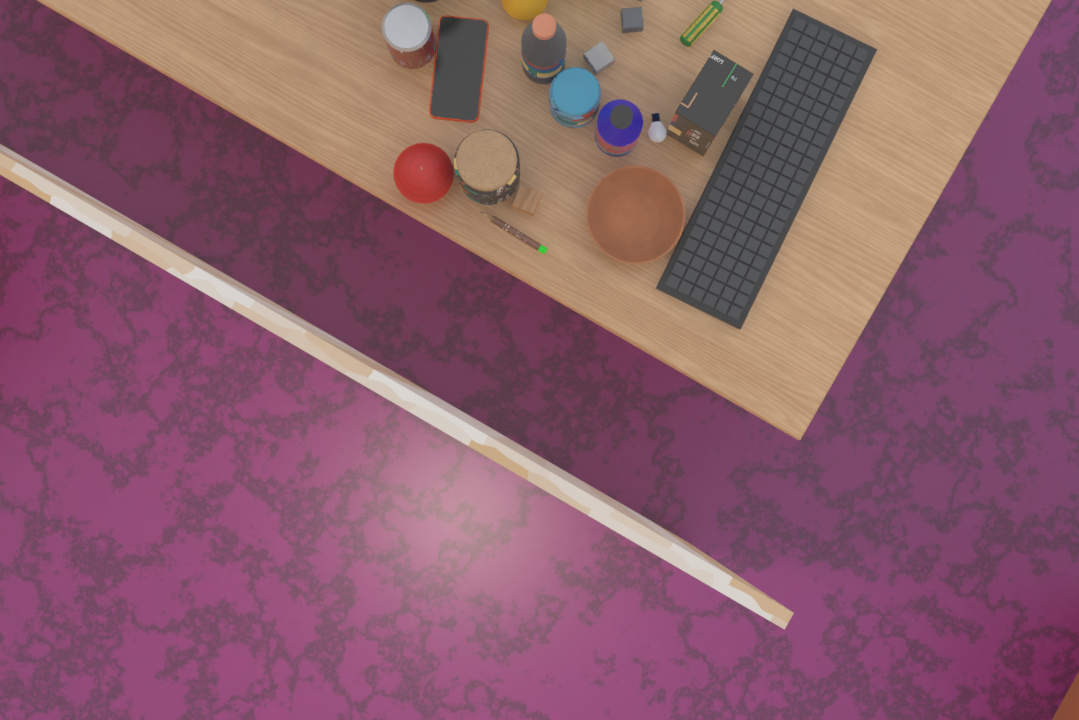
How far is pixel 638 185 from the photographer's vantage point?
251.7 centimetres

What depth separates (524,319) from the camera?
323.2 centimetres

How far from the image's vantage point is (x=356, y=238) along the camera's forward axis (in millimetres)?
3238

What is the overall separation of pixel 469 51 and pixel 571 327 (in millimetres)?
811

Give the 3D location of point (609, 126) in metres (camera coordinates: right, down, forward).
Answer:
(0.093, -0.309, 2.404)

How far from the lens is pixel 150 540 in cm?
321.3

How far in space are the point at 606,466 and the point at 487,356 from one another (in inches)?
11.32

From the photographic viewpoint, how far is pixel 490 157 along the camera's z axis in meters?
2.397

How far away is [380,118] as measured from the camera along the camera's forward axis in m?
2.531

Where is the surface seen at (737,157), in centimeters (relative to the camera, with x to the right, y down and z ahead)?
(27.3, -28.0, 251.2)

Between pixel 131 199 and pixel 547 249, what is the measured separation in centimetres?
104.2

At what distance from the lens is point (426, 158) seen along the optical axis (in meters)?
2.454

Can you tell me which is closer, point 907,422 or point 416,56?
point 416,56

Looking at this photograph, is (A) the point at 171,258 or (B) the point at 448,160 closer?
(A) the point at 171,258

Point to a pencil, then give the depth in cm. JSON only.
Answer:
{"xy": [516, 233], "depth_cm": 251.5}

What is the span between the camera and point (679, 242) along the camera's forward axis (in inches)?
98.87

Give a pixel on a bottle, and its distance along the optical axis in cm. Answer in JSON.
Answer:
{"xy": [618, 127], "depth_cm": 238.7}

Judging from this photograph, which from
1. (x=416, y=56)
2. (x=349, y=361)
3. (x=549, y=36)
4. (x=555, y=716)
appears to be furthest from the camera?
(x=555, y=716)

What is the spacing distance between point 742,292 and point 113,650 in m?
1.383
